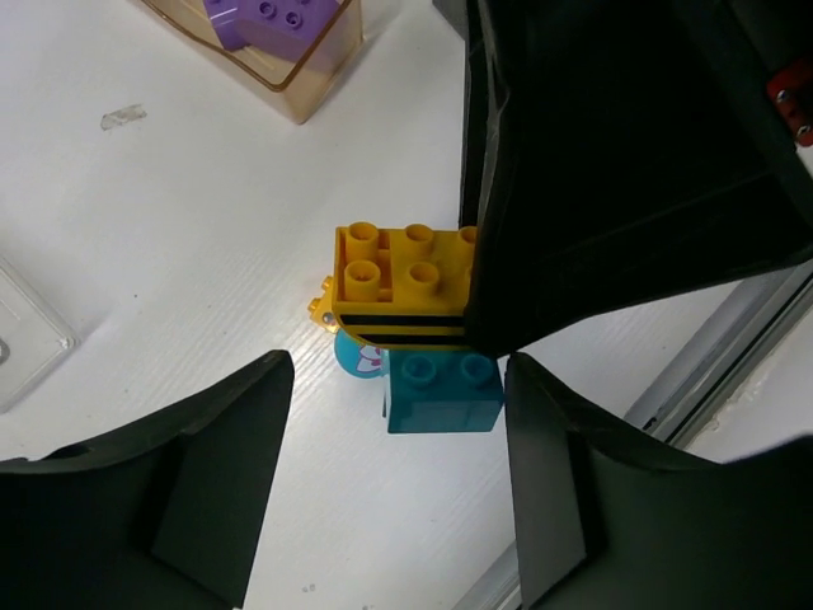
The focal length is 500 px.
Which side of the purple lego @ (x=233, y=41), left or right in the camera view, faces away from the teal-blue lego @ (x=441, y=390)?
left

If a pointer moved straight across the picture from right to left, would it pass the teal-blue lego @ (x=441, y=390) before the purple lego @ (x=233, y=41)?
yes

